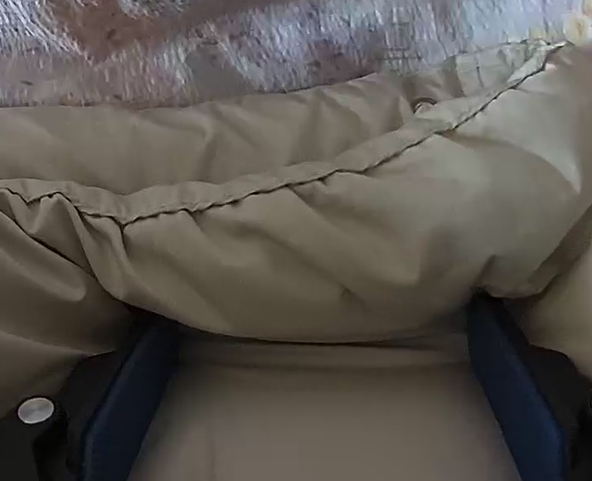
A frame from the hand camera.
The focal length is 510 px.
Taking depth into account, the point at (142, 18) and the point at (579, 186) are 5.2 inches apart.
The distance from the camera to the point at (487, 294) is 4.4 inches.
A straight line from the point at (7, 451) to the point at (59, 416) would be 0.5 inches long.
